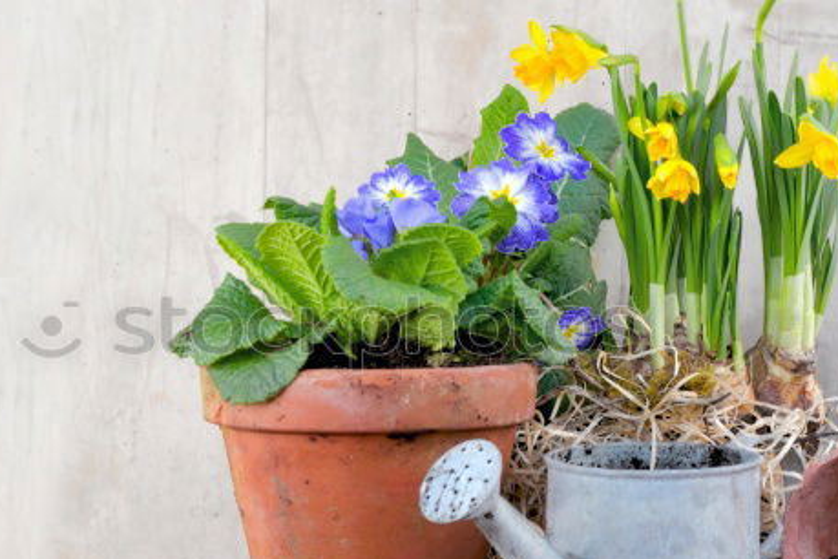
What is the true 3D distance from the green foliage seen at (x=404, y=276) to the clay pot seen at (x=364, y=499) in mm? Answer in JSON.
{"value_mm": 96}
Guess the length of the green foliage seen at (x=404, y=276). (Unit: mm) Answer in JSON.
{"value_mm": 191}
